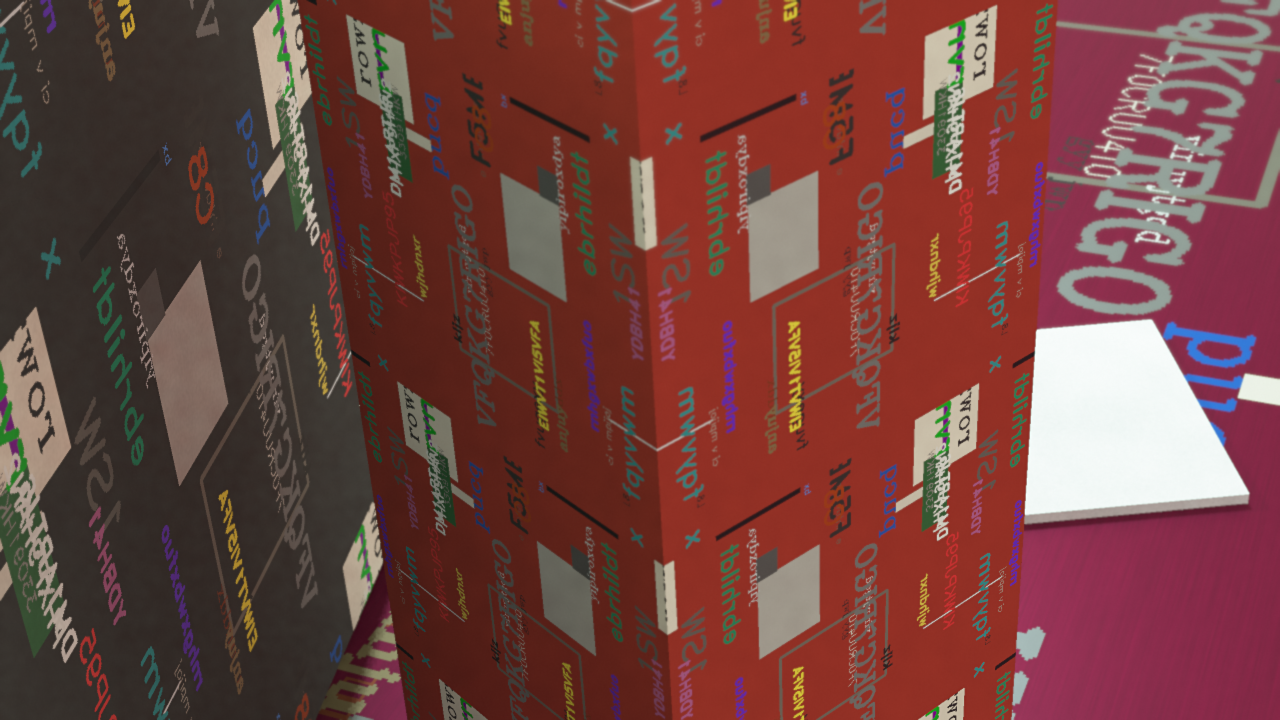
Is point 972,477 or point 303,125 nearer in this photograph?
point 972,477

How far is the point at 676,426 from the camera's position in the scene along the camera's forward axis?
24.1 centimetres

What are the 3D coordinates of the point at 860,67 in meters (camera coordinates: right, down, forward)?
(0.026, -0.034, 0.237)

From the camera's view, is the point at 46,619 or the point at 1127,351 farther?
the point at 1127,351

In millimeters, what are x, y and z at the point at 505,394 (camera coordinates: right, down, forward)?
(-17, 4, 264)

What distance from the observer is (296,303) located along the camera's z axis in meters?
0.366

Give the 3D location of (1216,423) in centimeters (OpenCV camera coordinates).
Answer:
(12.9, 1.4, 45.5)

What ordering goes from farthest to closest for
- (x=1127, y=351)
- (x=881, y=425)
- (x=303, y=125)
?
(x=1127, y=351), (x=303, y=125), (x=881, y=425)

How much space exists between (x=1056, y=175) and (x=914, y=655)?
28.5cm

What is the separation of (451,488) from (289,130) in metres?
0.098

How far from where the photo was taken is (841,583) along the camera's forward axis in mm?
277

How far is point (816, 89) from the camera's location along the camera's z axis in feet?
0.766

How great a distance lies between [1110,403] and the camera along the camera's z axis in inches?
18.08

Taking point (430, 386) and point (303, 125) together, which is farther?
point (303, 125)

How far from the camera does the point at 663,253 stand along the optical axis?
22.7cm

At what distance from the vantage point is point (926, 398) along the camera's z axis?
0.273 m

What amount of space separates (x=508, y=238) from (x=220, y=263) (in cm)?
9.6

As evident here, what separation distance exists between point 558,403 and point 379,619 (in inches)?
6.74

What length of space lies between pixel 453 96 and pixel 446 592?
0.088m

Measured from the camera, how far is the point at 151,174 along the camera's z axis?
30.0cm

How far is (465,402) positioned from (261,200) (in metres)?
0.089

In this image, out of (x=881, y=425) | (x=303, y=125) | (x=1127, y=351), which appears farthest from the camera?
(x=1127, y=351)

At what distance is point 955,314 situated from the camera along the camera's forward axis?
269 millimetres
